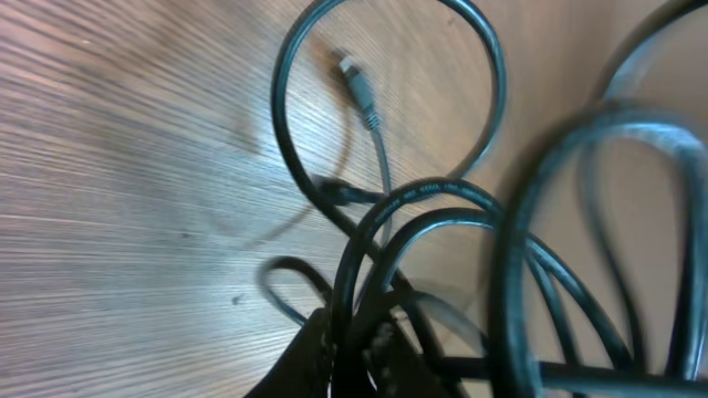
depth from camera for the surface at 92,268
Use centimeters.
The camera is 15.0 centimeters from the surface at 92,268.

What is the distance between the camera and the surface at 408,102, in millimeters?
256 millimeters.

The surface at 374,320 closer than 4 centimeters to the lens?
no

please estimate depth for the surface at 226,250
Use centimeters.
The surface at 226,250 sits about 20.0 centimeters away.

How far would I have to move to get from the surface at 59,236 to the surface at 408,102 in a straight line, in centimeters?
roughly 21.1 centimeters

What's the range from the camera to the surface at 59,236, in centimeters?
I'd estimate 13.5 centimeters.

